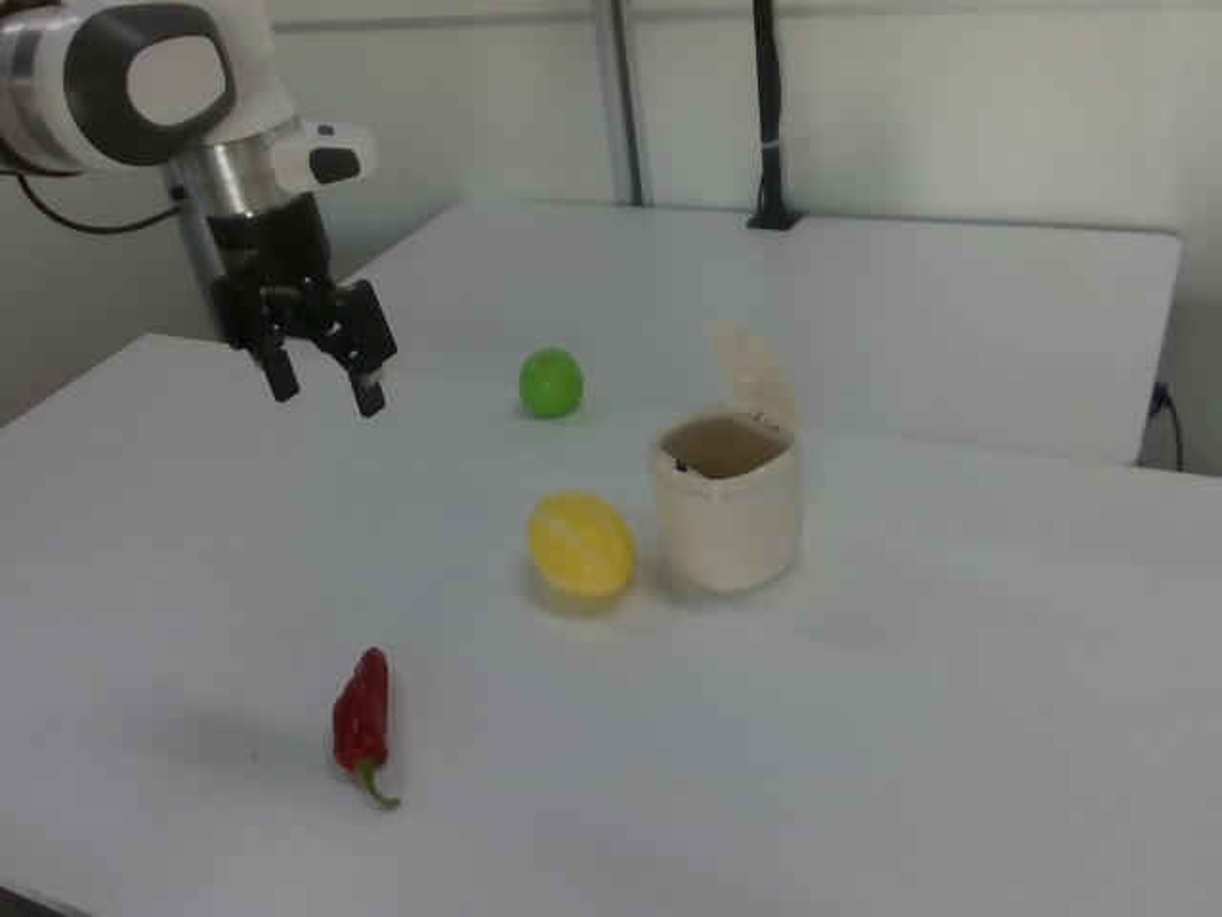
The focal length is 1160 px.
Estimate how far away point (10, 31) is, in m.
0.661
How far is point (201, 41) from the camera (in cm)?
68.3
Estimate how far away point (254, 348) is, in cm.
88.3
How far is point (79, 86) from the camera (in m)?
0.637
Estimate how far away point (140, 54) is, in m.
0.649
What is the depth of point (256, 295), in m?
0.847
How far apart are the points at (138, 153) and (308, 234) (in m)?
0.147
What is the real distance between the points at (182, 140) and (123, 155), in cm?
3.7
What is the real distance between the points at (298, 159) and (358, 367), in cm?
15.1
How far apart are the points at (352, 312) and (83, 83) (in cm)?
22.6
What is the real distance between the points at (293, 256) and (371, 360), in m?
0.088
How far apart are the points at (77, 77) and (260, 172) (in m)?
0.139
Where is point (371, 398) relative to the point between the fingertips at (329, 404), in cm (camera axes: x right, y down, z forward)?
4.1, -0.2, -4.1
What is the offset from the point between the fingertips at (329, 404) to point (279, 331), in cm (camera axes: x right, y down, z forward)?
-2.8, -5.2, -3.6
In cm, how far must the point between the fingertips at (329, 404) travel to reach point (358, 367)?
7.2
